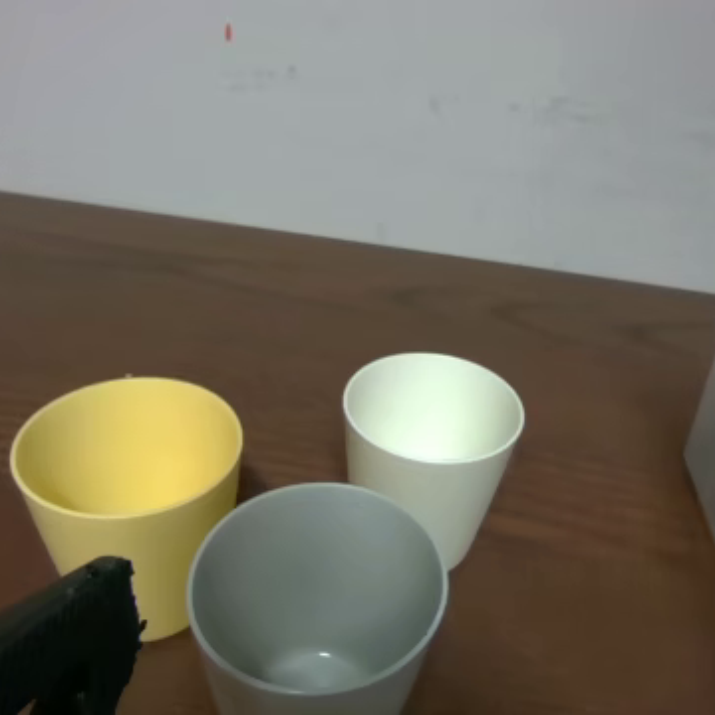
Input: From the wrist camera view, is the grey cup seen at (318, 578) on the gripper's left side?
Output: yes
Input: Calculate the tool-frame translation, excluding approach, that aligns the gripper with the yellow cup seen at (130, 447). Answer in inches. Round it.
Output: Move the gripper 5 inches left and 3 inches down.
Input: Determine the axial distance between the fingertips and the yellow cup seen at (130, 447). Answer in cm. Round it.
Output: 15 centimeters.
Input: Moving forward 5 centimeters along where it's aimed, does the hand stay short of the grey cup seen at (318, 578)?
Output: yes
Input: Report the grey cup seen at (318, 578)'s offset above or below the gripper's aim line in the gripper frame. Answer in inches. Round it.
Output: The up/down move of the end effector in its own frame that lines it up with the grey cup seen at (318, 578) is 4 inches down.
